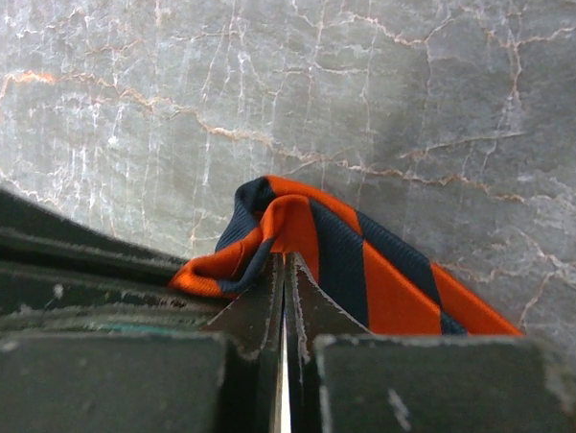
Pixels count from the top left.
Is the point at (297, 132) nearer to the camera than the point at (333, 366), or the other way round? The point at (333, 366)
The point at (39, 234) nearer to the lens than the point at (287, 277)? Yes
How far away from the viewer does the point at (335, 190) sit? 0.149 m
depth check: the point at (573, 338) beyond the point at (35, 51)? No
